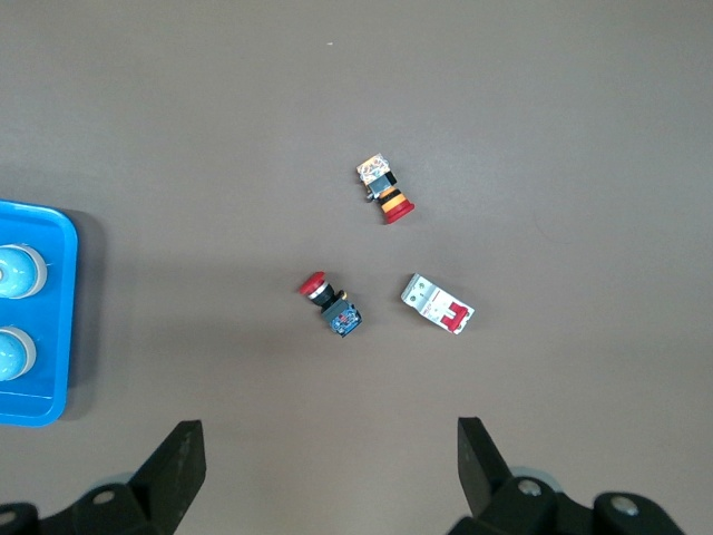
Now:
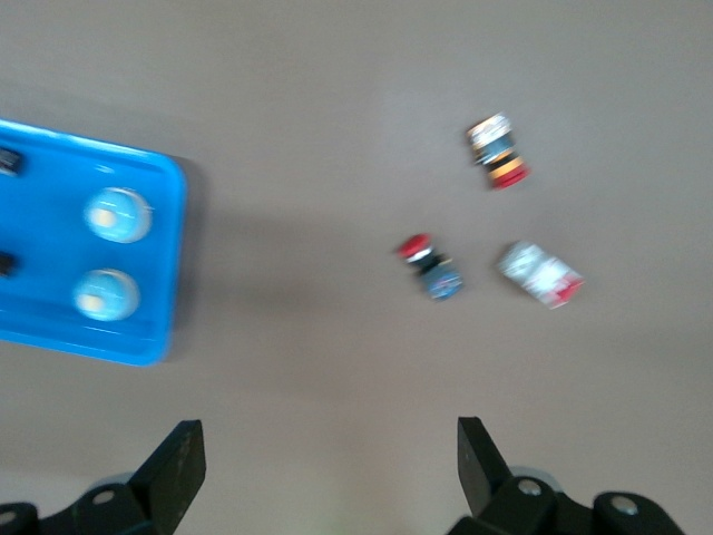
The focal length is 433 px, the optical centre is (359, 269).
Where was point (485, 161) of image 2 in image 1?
[373, 197]
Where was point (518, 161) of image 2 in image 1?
[402, 196]
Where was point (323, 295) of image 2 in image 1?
[228, 339]
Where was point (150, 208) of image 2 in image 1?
[45, 263]
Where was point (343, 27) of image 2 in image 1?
[228, 80]
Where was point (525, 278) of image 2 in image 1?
[421, 307]
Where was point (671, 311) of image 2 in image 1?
[570, 330]
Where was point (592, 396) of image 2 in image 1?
[506, 421]
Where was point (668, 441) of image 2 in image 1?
[587, 461]
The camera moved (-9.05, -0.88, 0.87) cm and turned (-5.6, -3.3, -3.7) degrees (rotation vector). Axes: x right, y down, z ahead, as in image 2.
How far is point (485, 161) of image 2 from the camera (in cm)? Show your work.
In image 1: (373, 197)
Lens distortion: small
With the camera's turn undone = (373, 197) rotated by (5.6, 3.3, 3.7) degrees = (405, 154)
Disparity in x = 405 - 485 = -80 px
Pixels from centre = 405 - 359 = 46 px
Depth = (focal length * move right - pixels from centre * move ahead) / disparity = (433 * (-9.05) - 46 * 0.87) / (-80) = (-3918.65 - 40.02) / (-80) = -3958.67 / (-80) = 49.5 cm
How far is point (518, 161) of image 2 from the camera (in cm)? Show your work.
In image 1: (402, 196)
Lens distortion: small
With the camera's turn undone = (402, 196) rotated by (5.6, 3.3, 3.7) degrees = (435, 155)
Disparity in x = 435 - 518 = -83 px
Pixels from centre = 435 - 359 = 76 px
Depth = (focal length * move right - pixels from centre * move ahead) / disparity = (433 * (-9.05) - 76 * 0.87) / (-83) = (-3918.65 - 66.12) / (-83) = -3984.77 / (-83) = 48.0 cm
